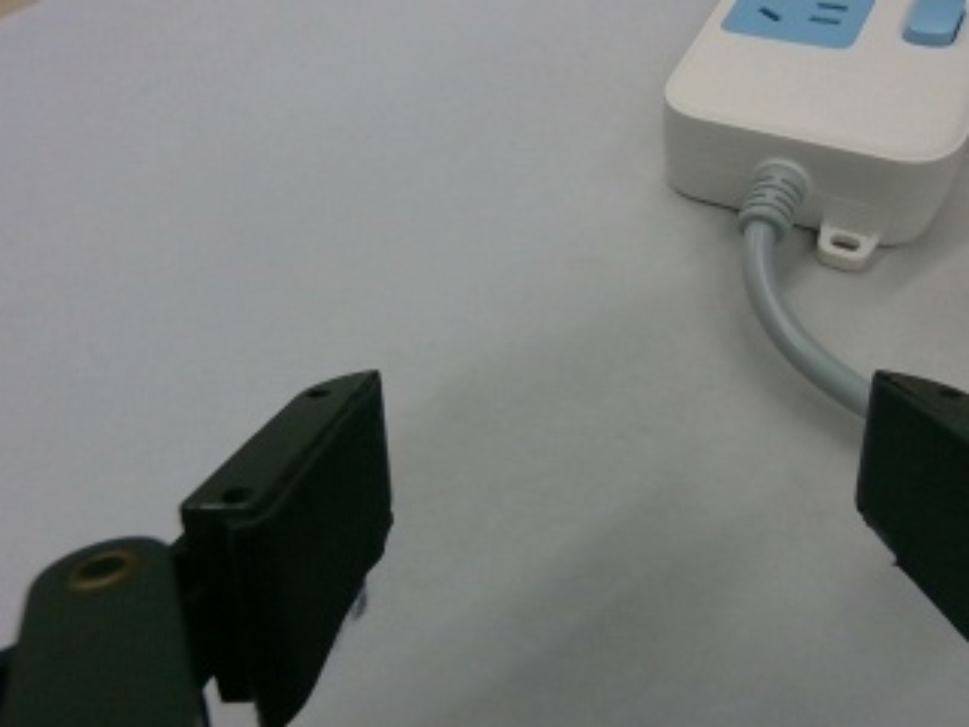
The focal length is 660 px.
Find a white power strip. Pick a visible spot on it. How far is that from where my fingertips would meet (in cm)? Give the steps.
Where the fingertips would meet: pixel (628, 407), depth ≈ 11.4 cm
White power strip: pixel (819, 83), depth ≈ 15.7 cm
Forward = object depth - fingertip depth = 15.7 - 11.4 = 4.3 cm
Right of the fingertips ≈ 5.0 cm
Down from the fingertips ≈ -7.5 cm
Straight-line distance = sqrt(forward^2 + right^2 + down^2) = sqrt(4.3^2 + 5.0^2 + (-7.5)^2) = 10.0 cm
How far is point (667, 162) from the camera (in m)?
0.177
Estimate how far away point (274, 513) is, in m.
0.064
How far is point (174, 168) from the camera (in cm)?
22.9
